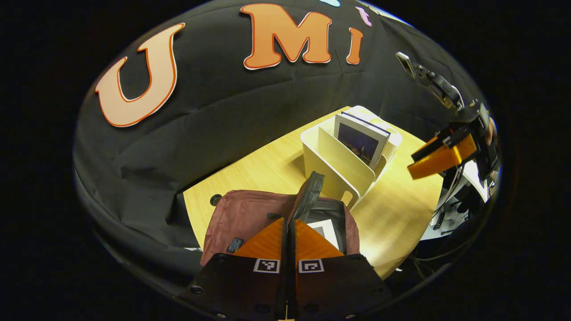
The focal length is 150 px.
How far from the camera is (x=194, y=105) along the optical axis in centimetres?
29.6

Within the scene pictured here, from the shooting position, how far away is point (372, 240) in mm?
307

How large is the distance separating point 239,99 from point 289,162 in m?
0.33

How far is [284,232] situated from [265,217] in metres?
0.24

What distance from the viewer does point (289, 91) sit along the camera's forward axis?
0.46 meters

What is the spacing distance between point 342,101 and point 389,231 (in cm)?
79.3

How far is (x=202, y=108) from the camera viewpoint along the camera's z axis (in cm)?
31.8

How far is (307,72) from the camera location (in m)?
0.43

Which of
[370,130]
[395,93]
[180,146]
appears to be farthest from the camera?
[395,93]

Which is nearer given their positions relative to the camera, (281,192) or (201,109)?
(201,109)

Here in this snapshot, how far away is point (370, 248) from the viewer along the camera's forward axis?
289 mm

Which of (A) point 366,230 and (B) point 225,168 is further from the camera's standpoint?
(B) point 225,168

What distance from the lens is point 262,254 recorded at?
0.08 m

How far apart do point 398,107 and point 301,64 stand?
1.10m

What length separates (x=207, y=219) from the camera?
1.372 ft

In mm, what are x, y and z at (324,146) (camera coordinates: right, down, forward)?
(129, -60, 451)

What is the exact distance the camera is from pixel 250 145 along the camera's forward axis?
57.5 centimetres

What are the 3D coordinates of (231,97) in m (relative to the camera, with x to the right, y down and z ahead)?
(-0.153, -0.213, 0.351)

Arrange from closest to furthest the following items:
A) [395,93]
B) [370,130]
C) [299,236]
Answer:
[299,236] → [370,130] → [395,93]

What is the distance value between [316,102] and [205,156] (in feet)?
1.80

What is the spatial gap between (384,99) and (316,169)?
1206 mm

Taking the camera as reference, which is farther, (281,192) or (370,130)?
(281,192)

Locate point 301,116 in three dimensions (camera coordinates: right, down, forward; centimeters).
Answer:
(7.9, -24.9, 63.0)
